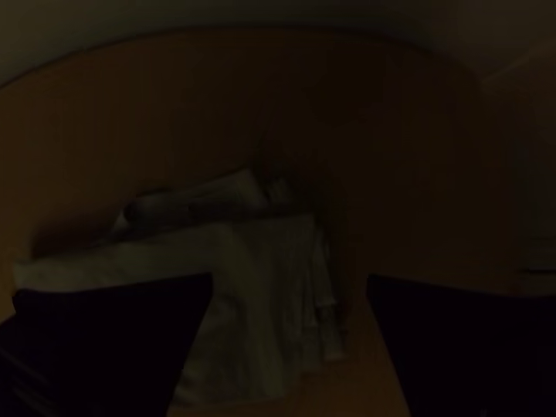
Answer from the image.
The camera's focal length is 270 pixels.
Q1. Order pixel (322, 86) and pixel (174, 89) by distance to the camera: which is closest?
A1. pixel (174, 89)

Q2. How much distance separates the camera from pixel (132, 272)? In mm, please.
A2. around 217 millimetres

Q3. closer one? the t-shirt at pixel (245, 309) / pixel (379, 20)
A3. the t-shirt at pixel (245, 309)

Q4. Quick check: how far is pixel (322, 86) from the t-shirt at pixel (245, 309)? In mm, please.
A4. around 284 millimetres

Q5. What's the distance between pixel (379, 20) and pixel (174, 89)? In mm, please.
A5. around 360 millimetres

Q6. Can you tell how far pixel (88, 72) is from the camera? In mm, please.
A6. around 229 millimetres

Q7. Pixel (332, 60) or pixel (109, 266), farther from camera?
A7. pixel (332, 60)

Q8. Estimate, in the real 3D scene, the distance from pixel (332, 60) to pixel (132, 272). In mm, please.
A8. around 361 millimetres

